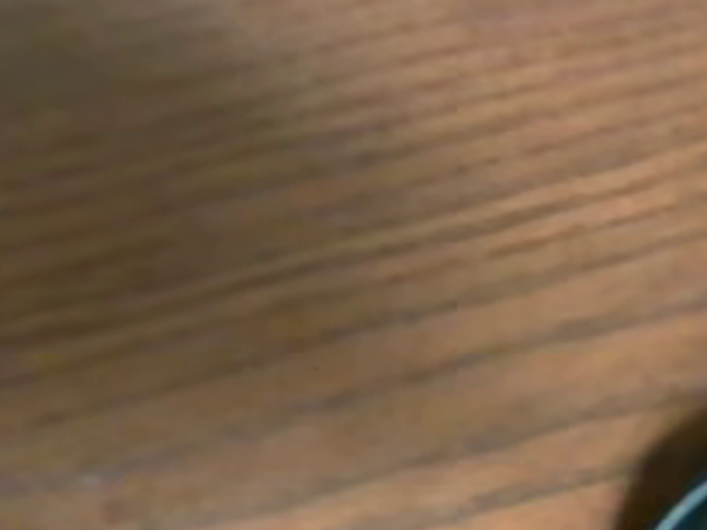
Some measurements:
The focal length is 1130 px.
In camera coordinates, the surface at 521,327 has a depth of 0.230 m.
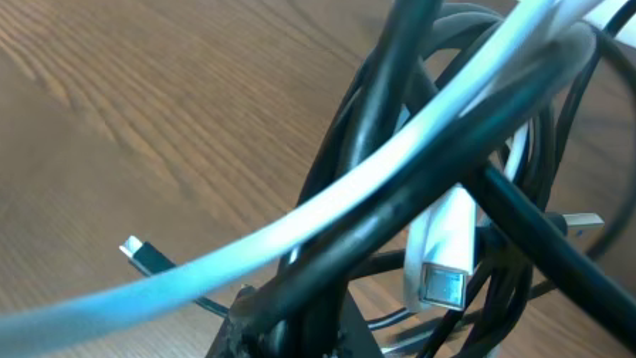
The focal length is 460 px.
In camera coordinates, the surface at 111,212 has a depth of 0.406 m.
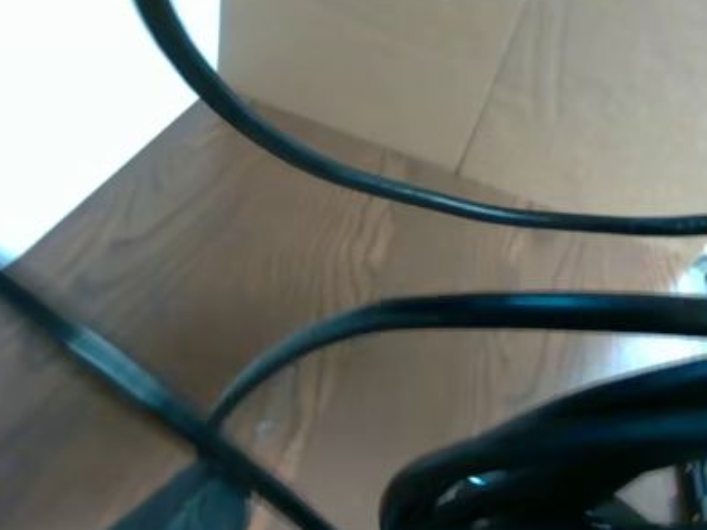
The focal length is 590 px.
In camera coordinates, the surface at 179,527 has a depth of 0.075 m.
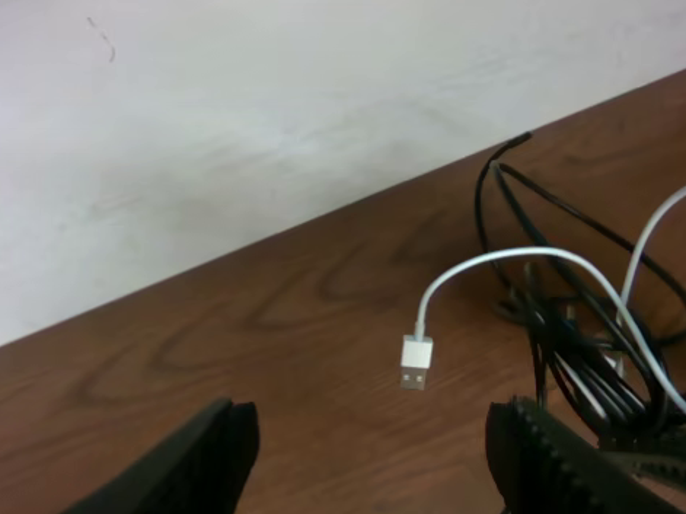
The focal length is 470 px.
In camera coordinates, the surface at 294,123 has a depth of 0.497 m.
